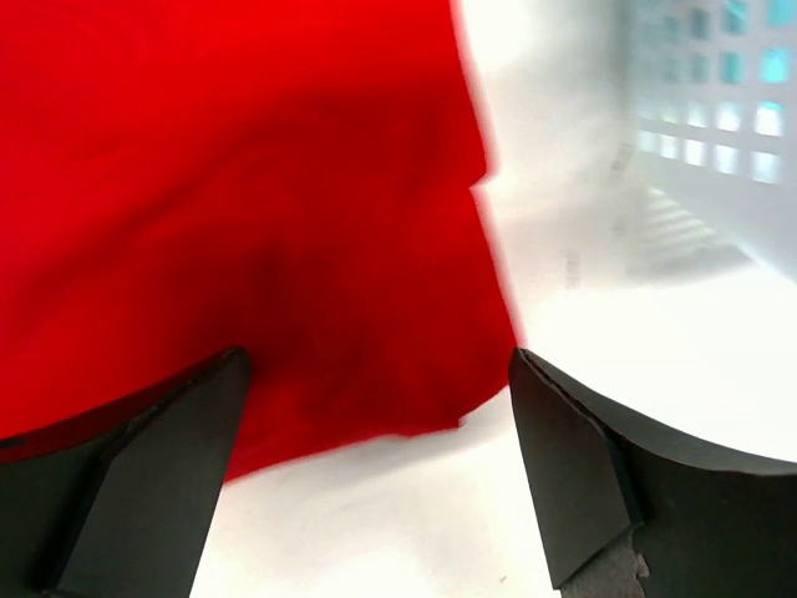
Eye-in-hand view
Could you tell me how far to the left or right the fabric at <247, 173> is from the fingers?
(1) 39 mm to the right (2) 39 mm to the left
2
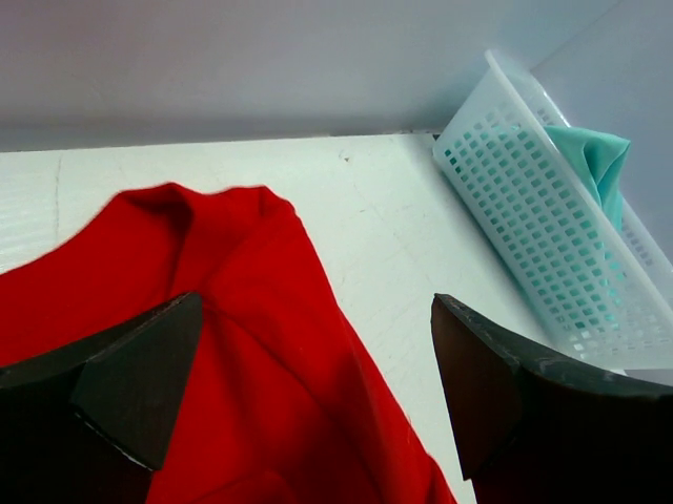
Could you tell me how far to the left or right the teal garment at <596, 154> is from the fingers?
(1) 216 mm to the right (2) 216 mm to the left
1
